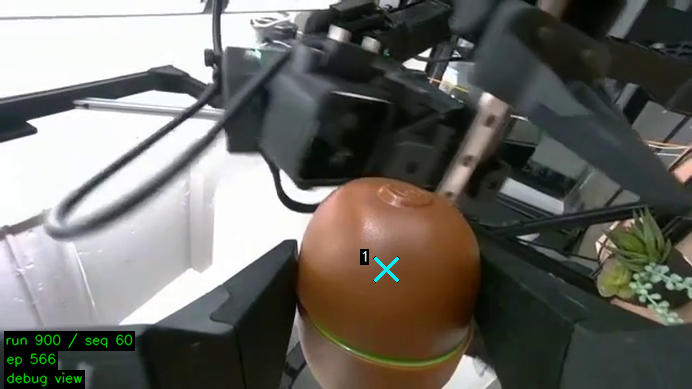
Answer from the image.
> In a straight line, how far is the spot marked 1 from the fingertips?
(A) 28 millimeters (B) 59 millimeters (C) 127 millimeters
(A)
